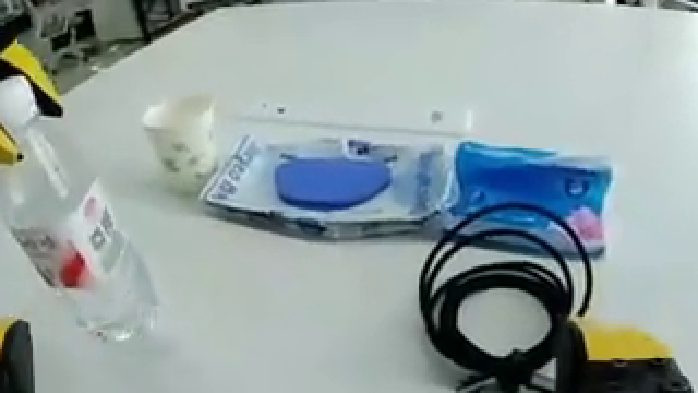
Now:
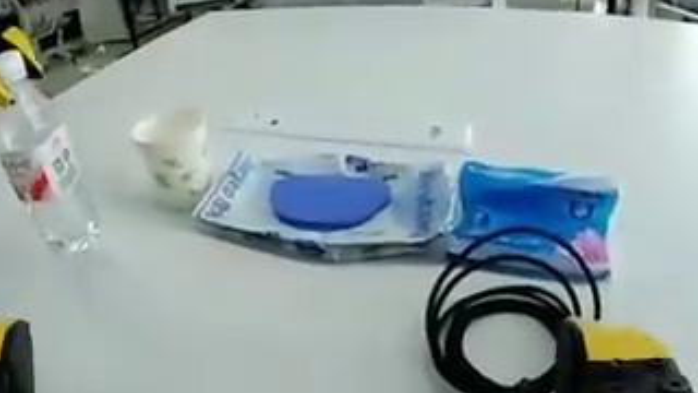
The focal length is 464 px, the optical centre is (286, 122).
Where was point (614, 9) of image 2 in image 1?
[622, 1]
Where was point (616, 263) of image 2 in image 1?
[611, 240]
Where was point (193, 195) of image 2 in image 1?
[199, 178]
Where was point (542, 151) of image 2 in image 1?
[541, 135]
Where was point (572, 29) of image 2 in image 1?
[579, 19]
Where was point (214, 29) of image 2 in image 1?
[224, 24]
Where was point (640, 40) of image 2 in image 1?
[647, 29]
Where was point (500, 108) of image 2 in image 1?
[502, 94]
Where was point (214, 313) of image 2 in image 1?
[218, 289]
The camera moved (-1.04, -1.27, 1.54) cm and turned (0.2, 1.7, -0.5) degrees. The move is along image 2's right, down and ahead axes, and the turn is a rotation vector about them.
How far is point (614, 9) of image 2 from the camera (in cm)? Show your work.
In image 1: (622, 1)
Lens distortion: too large to triangulate
Estimated depth ≈ 226.3 cm
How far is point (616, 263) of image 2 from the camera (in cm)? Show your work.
In image 1: (611, 240)
Lens distortion: too large to triangulate
Estimated depth ≈ 29.5 cm
